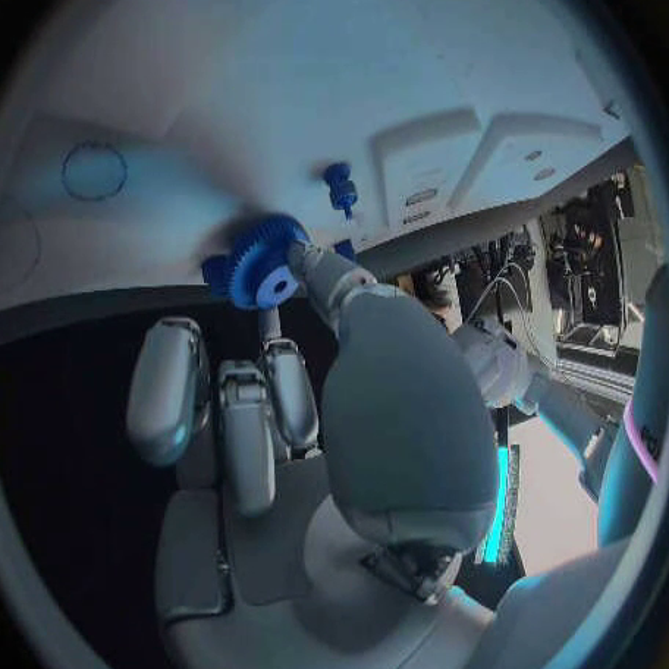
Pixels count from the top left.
> Find the depth of the spot at pixel x=288, y=173. [cm] A rough figure will do.
8 centimetres
> How much distance lies between the spot at pixel x=280, y=159 and the small blue peg seen at x=339, y=185, point to point (cm)? A rough figure will do.
3 centimetres
> Compute the depth of the small blue peg seen at x=339, y=185 in camera coordinates. [cm] A rough figure will do.
9 centimetres
> distance camera the spot at pixel x=363, y=258
[cm] A rough figure will do.
29 centimetres
> Report the depth value at the spot at pixel x=322, y=187. [cm] A rough figure will do.
10 centimetres
> Is the spot at pixel x=209, y=220 or is the spot at pixel x=279, y=216 the farther one from the camera?
the spot at pixel x=279, y=216
